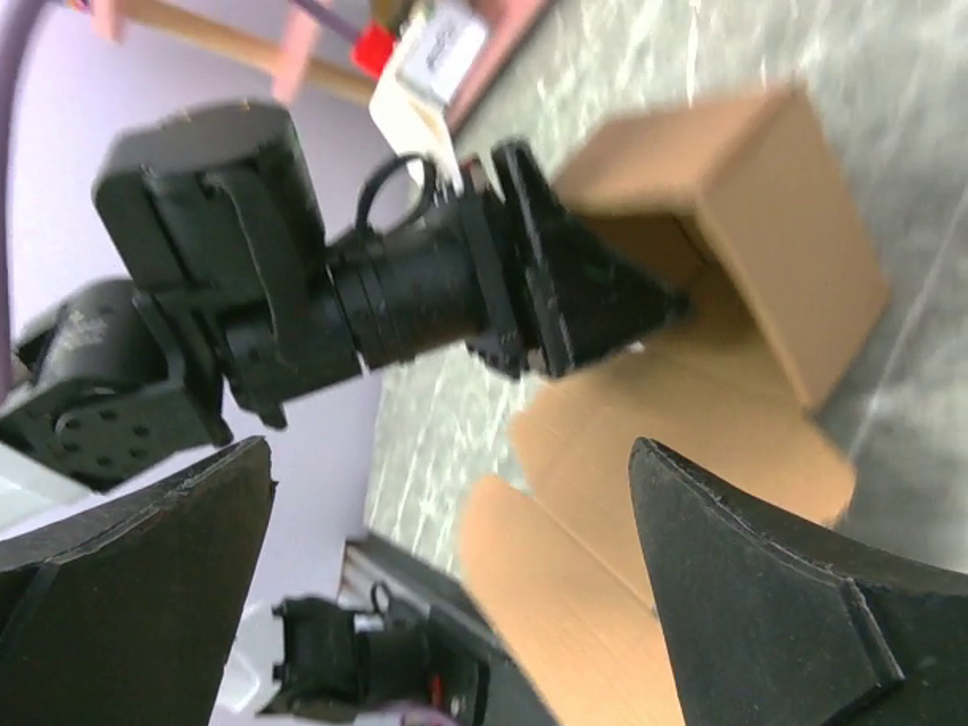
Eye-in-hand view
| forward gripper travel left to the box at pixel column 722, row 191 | 8.2cm. |
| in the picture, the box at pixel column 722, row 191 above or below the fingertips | Above. |
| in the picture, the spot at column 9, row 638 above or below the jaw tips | Below. |
